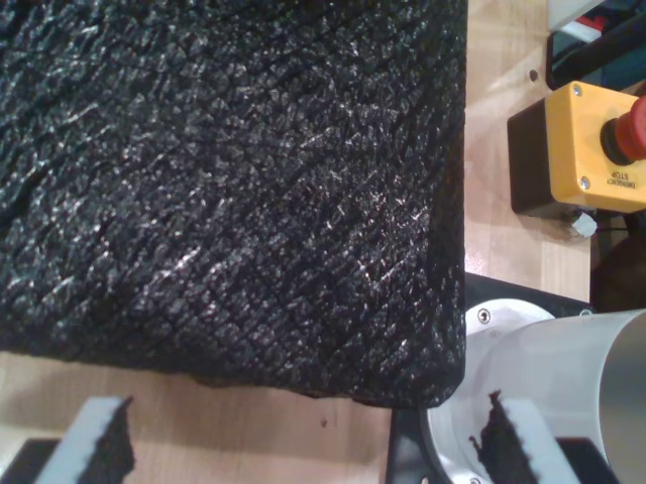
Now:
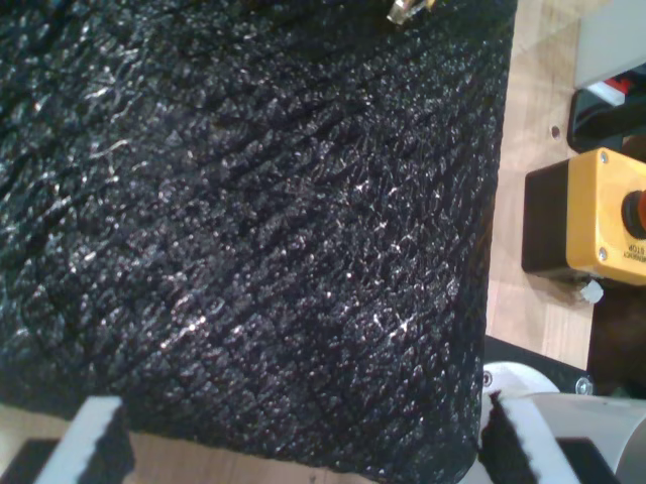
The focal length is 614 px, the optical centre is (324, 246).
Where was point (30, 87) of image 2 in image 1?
[4, 66]
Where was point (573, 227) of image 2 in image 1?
[555, 161]
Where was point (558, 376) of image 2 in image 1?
[560, 309]
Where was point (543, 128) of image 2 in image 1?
[521, 73]
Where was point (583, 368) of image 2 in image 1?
[586, 301]
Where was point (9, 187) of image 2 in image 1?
out of view
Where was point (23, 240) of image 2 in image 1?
[10, 201]
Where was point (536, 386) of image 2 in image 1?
[533, 318]
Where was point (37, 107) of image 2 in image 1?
[11, 84]
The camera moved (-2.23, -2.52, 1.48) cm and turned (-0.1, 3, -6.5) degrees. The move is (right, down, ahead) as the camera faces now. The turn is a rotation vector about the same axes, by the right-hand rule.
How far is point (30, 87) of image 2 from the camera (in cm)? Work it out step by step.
Same point in image 1: (4, 66)
Lens distortion: small
Corrected for the turn = (4, 66) rotated by (0.1, -3, 6.5) degrees = (-15, 22)
Parallax in y = 22 − 87 = -65 px
Pixels from centre = 22 − 246 = -224 px
Depth = (focal length × move down − pixels from centre × move ahead) ÷ parallax = (614 × (-2.52) − (-224) × 1.48) ÷ (-65) = (-1547.28 − (-331.52)) ÷ (-65) = -1215.76 ÷ (-65) = 18.7 cm
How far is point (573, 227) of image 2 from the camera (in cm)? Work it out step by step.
Same point in image 1: (555, 161)
Lens distortion: small
Corrected for the turn = (555, 161) rotated by (0.1, -3, 6.5) degrees = (527, 186)
Parallax in x = 527 − 573 = -46 px
Pixels from centre = 527 − 324 = 203 px
Depth = (focal length × move right − pixels from centre × move ahead) ÷ parallax = (614 × (-2.23) − 203 × 1.48) ÷ (-46) = (-1369.22 − 300.44) ÷ (-46) = -1669.66 ÷ (-46) = 36.3 cm
